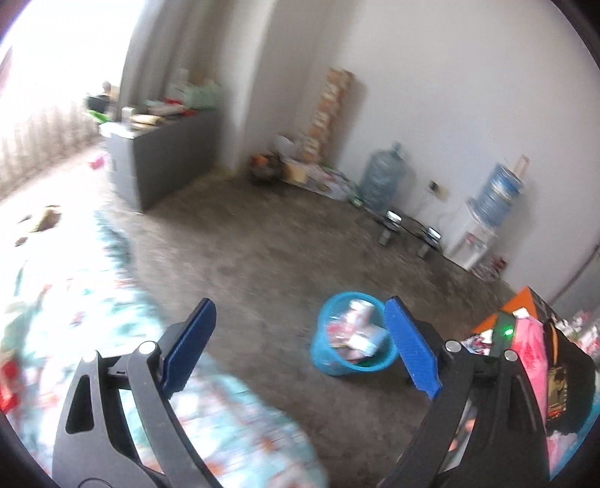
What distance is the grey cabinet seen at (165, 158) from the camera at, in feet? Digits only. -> 3.1
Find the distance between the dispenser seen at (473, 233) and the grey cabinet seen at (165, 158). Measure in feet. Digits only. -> 6.1
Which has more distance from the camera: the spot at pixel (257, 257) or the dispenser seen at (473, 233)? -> dispenser seen at (473, 233)
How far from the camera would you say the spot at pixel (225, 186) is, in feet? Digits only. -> 4.2
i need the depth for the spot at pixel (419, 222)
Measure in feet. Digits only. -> 5.4
